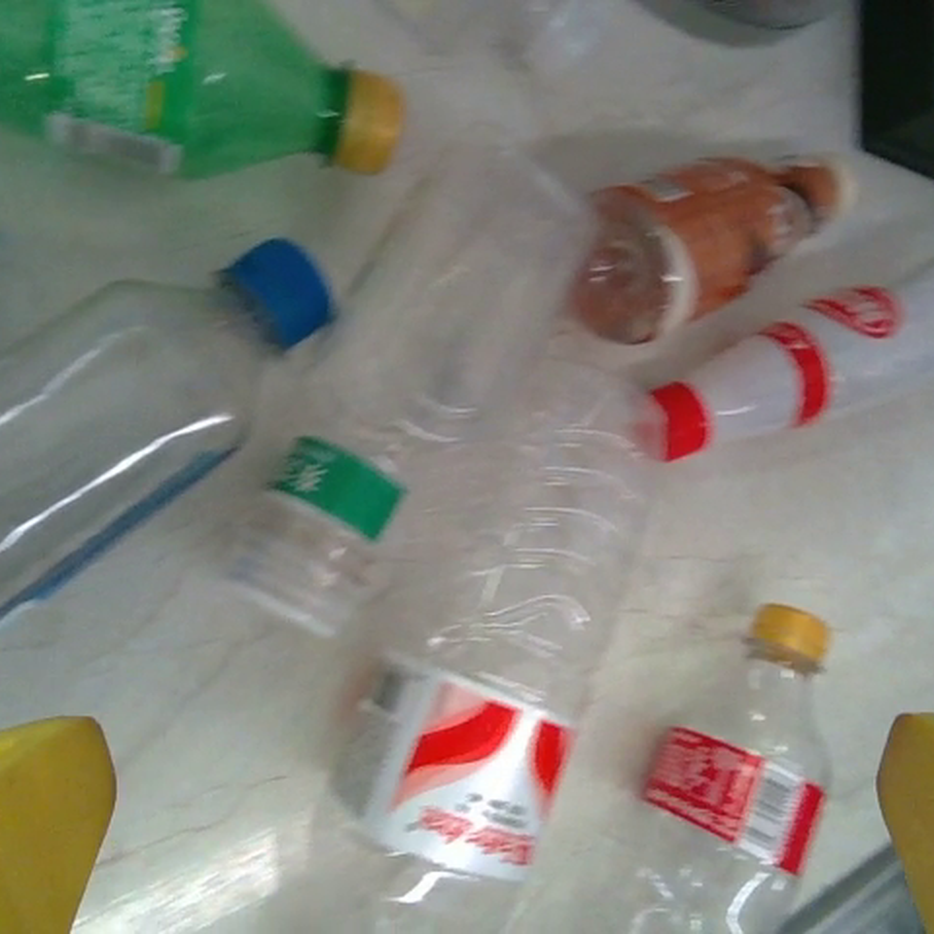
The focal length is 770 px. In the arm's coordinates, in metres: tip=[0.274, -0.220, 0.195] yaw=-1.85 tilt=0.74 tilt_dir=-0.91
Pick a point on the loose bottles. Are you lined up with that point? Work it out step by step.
Loose bottles: pixel (462, 643)
Going straight down, the gripper lands at: (234, 640)
Offset right in the picture ≈ 0.055 m
Offset up in the picture ≈ 0.001 m
Picture right, in the arm's axes = (cos(yaw), sin(yaw)) = (cos(-1.85), sin(-1.85)) = (-0.276, -0.961)
Picture up, in the arm's axes = (-sin(yaw), cos(yaw)) = (0.961, -0.276)
Move = offset right · picture right + offset up · picture up = 0.055 · (-0.276, -0.961) + 0.001 · (0.961, -0.276) = (-0.014, -0.053) m
Goal = tip + move = (0.274, -0.220) + (-0.014, -0.053) = (0.260, -0.273) m
Length of the move = √((-0.014)² + (-0.053)²) = 0.055 m
Lined up (within 0.02 m)? 0.055 ≥ 0.02, so no
